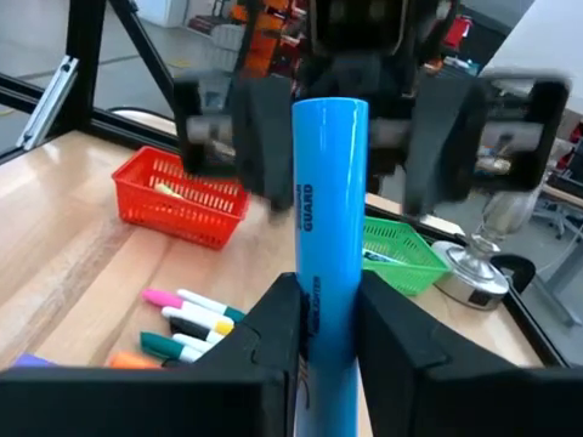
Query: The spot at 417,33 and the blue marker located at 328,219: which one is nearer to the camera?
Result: blue marker located at 328,219
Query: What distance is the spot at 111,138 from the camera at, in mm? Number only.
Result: 606
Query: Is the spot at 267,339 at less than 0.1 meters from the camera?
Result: yes
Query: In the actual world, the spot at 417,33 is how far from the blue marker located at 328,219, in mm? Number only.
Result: 149
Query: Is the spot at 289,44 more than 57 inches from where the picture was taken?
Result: yes
